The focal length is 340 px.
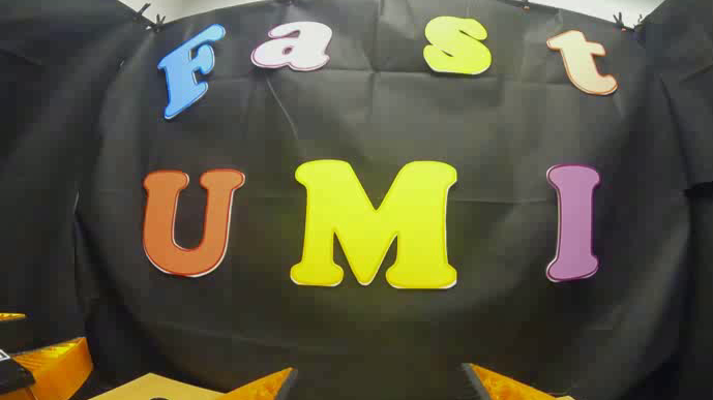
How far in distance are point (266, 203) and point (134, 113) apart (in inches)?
20.12

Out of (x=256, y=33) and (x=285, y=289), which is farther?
(x=256, y=33)

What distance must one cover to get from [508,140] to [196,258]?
0.805 m

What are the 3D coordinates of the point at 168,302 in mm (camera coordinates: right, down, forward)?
(-471, 273, 685)

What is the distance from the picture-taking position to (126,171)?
28.78 inches

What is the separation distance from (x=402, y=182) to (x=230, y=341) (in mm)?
572

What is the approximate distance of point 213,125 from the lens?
2.508 feet

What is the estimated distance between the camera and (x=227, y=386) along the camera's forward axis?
2.125 ft

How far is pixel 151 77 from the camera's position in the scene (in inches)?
30.38

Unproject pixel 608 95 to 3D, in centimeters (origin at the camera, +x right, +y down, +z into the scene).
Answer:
(72.0, -36.7, 71.2)

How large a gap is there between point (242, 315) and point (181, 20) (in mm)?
995

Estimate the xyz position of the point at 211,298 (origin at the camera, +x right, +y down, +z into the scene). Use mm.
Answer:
(-340, 250, 685)

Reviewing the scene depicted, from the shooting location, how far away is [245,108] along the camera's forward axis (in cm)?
77.2

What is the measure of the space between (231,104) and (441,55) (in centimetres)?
56.8

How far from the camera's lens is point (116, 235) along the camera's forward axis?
710 mm

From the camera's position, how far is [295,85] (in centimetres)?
78.3

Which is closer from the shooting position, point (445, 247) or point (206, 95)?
point (445, 247)

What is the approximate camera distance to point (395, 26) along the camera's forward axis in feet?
2.689

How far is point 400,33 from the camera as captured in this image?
2.672ft

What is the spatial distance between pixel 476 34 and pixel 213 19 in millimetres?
791
